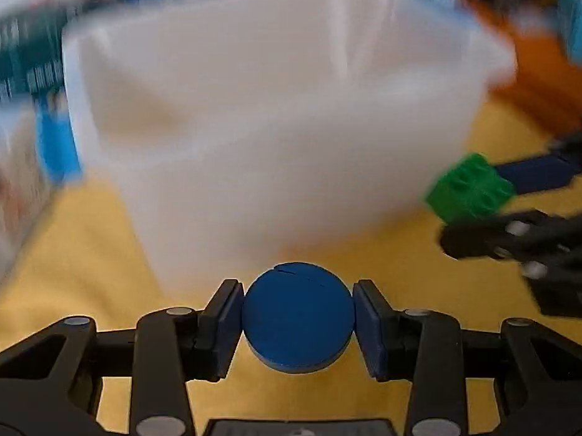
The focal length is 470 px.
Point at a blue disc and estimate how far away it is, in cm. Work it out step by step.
Pixel: (296, 310)
Edge pixels: (298, 262), (298, 373)
Span in the image = 373 − 262 = 111 px
Physical span ≈ 3.5 cm
Distance = focal length × physical span ÷ span in the image = 470 × 3.5 ÷ 111 = 14.8 cm
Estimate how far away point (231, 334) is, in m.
0.12
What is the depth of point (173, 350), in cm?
8.5
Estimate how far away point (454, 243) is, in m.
0.20
